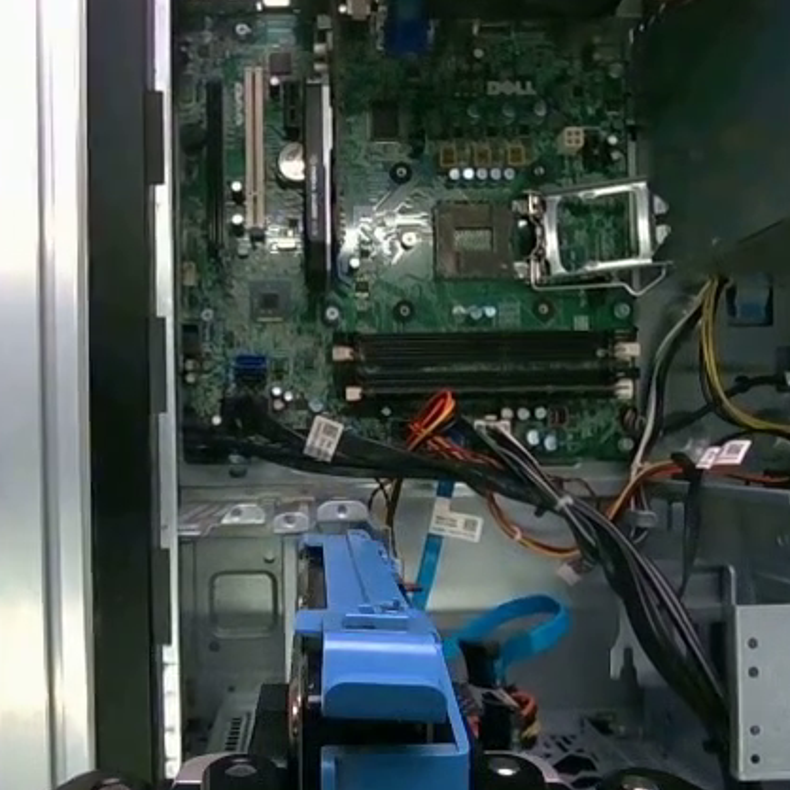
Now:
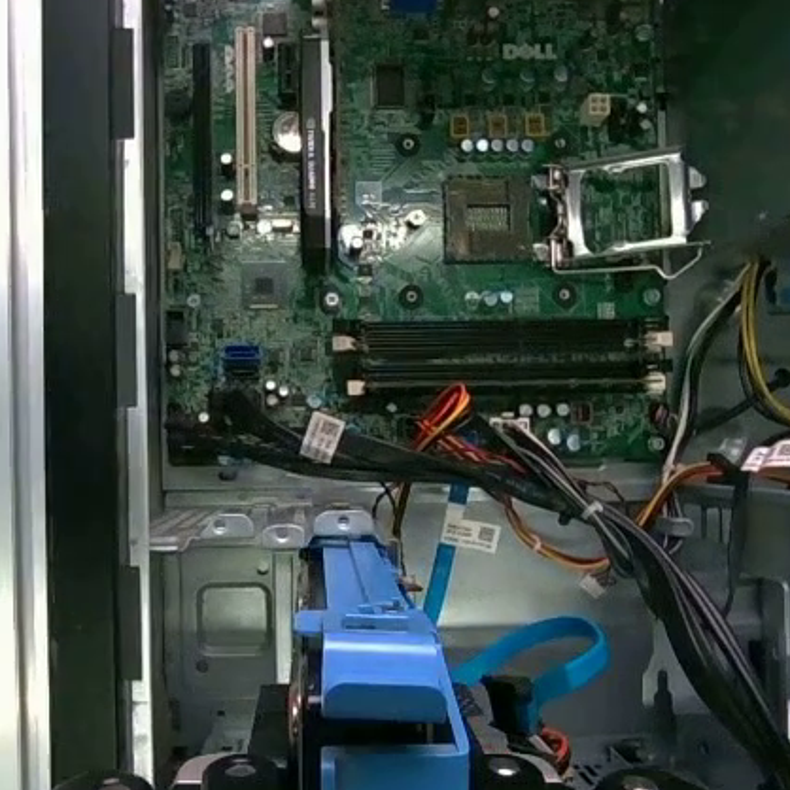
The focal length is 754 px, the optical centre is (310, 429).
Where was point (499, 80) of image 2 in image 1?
[484, 114]
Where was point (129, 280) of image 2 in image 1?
[160, 299]
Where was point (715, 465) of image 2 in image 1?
[677, 464]
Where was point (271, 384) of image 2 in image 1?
[277, 390]
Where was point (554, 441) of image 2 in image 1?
[533, 441]
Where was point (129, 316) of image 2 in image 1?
[160, 331]
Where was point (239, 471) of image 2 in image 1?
[248, 468]
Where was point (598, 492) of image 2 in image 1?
[571, 487]
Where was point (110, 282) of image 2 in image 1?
[145, 300]
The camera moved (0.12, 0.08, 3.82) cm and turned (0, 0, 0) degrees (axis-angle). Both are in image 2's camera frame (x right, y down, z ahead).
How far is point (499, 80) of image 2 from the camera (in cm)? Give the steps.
Match in image 1: (484, 114)
Lens distortion: small
With the camera's turn undone = (484, 114) rotated by (0, 0, 0) degrees = (484, 114)
Disparity in y = 114 - 80 = 34 px
Pixels from centre = 114 - 429 = -315 px
Depth = (focal length * move down - pixels from centre * move ahead) / disparity = (754 * 0.08 - (-315) * 3.82) / 34 = (60.32 - (-1203.3)) / 34 = 1263.62 / 34 = 37.2 cm
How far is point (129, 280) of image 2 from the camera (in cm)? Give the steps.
Match in image 1: (160, 299)
Lens distortion: small
With the camera's turn undone = (160, 299) rotated by (0, 0, 0) degrees = (160, 299)
Disparity in x = 160 - 129 = 31 px
Pixels from centre = 160 - 310 = -150 px
Depth = (focal length * move right - pixels from centre * move ahead) / disparity = (754 * 0.12 - (-150) * 3.82) / 31 = (90.48 - (-573)) / 31 = 663.48 / 31 = 21.4 cm
